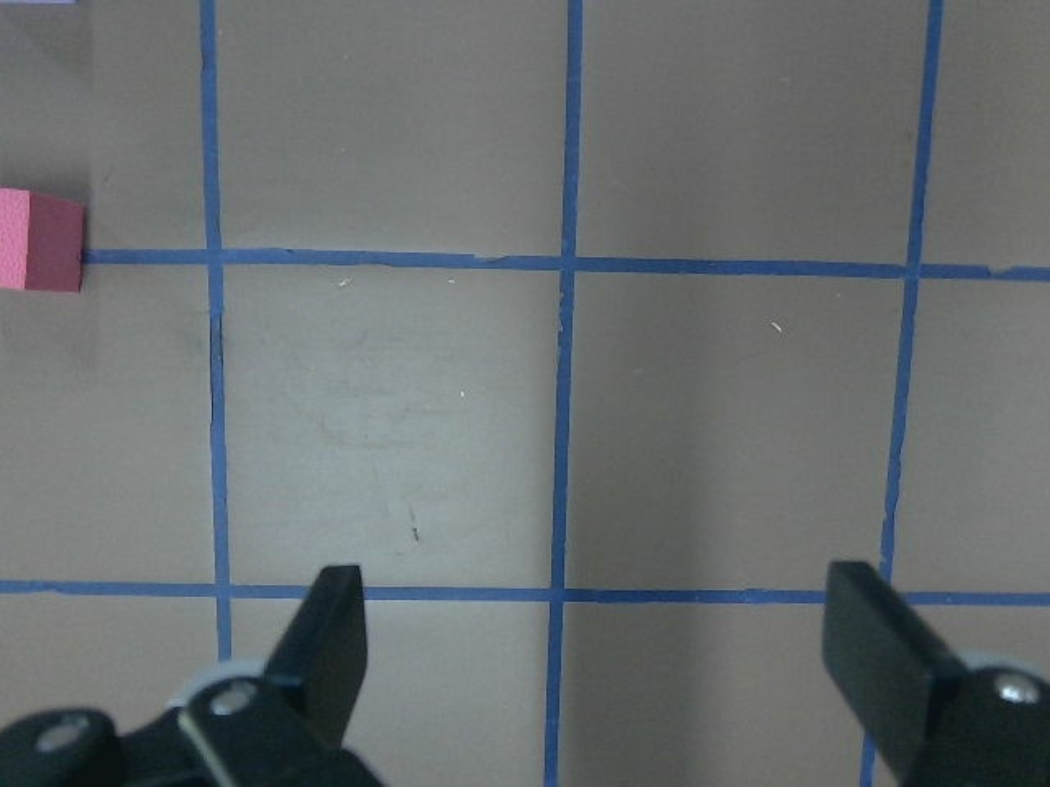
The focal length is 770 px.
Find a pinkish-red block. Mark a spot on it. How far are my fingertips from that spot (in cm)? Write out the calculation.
Where the fingertips would meet: pixel (593, 577), depth ≈ 15.9 cm
Pinkish-red block: pixel (38, 241), depth ≈ 46.6 cm
Ahead = object depth - fingertip depth = 46.6 - 15.9 = 30.7 cm
Right of the fingertips ≈ -31.7 cm
Down from the fingertips ≈ -13.0 cm
Distance = √(ahead² + right² + down²) = √(30.7² + (-31.7)² + (-13.0)²) = 46.0 cm
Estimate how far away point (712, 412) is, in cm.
54.1
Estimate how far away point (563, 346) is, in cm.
53.3
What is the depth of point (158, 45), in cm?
50.0
